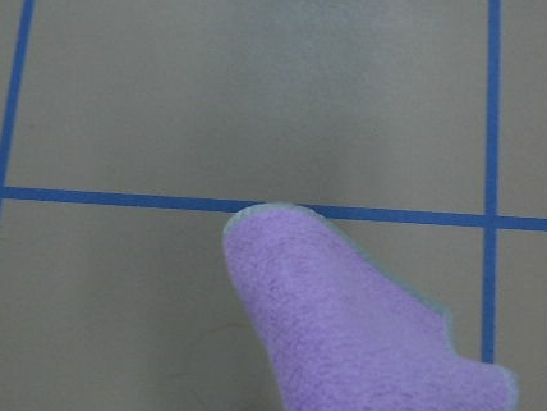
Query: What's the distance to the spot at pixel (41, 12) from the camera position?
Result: About 512 millimetres.
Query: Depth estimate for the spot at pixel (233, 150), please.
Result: About 488 millimetres.
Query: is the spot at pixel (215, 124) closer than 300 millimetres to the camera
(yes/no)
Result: No.
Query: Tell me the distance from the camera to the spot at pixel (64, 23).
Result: About 510 millimetres.
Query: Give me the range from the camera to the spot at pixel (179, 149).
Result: About 490 millimetres.
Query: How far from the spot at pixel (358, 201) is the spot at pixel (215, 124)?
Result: About 134 millimetres.
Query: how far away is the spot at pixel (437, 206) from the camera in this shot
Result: About 475 millimetres.
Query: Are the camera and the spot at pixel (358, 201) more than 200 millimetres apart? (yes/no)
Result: Yes.
